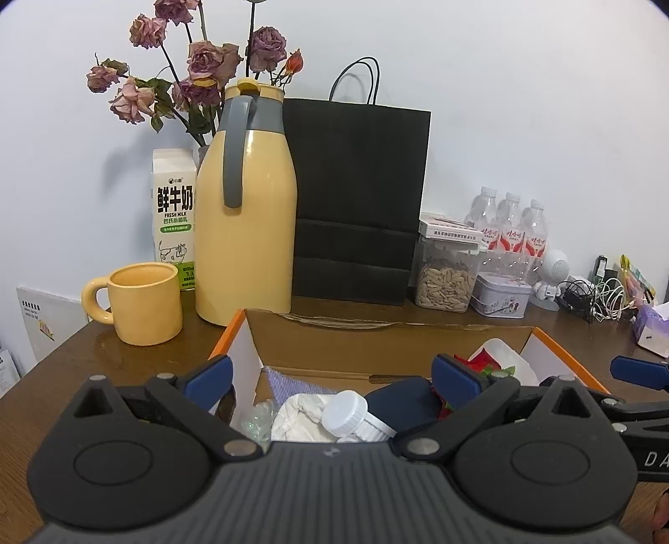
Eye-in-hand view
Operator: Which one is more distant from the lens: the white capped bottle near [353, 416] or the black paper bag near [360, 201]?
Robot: The black paper bag lies farther out.
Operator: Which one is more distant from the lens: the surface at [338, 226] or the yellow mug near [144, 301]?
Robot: The surface at [338, 226] lies farther out.
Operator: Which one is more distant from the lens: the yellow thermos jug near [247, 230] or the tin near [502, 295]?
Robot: The tin lies farther out.
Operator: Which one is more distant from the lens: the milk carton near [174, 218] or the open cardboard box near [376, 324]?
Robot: The milk carton lies farther out.
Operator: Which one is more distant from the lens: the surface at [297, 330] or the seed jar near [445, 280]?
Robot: The seed jar near [445, 280] lies farther out.
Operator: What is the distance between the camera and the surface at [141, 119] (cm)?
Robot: Close to 37.1 centimeters.
